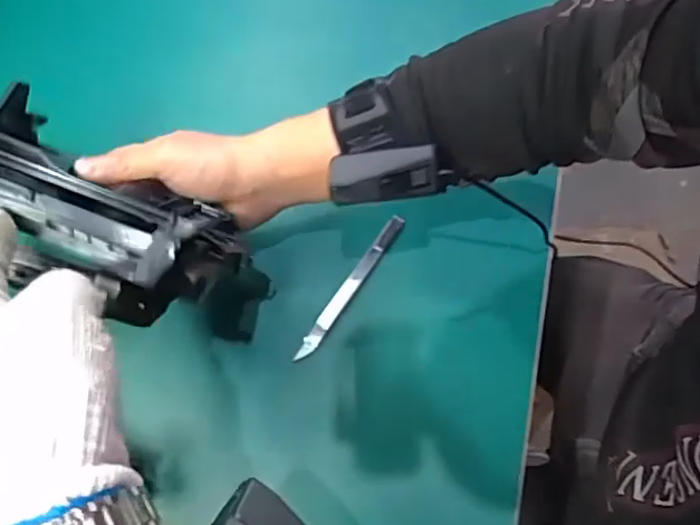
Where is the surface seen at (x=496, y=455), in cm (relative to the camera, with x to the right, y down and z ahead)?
(11.4, 14.9, 48.8)

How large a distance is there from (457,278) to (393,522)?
19.5 cm

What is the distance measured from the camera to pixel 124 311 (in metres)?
0.371

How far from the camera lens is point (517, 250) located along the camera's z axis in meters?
0.527

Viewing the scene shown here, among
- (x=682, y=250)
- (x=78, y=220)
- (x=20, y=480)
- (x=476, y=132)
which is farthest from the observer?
(x=682, y=250)

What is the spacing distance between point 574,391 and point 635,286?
144 millimetres

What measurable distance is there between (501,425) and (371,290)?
14.8cm

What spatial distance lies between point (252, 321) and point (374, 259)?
4.37 inches

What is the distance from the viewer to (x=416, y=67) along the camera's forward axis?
16.82 inches

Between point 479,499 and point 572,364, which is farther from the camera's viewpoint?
point 572,364

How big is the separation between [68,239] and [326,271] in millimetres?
235

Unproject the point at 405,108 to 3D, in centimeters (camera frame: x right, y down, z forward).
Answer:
(3.7, -10.1, 41.5)

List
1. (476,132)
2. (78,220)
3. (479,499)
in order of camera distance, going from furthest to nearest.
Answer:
1. (479,499)
2. (476,132)
3. (78,220)

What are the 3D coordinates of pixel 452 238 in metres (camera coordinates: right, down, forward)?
(0.087, -0.020, 0.531)

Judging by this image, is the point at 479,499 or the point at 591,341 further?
the point at 591,341

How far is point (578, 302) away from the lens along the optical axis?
0.626m

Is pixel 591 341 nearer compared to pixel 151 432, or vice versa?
pixel 151 432

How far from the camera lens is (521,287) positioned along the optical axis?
517 mm

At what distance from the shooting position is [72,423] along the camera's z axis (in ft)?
0.772

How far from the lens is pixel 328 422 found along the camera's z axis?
0.488m

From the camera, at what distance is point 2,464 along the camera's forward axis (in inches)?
9.24

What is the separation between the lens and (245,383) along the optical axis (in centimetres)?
50.1

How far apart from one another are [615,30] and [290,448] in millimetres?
358
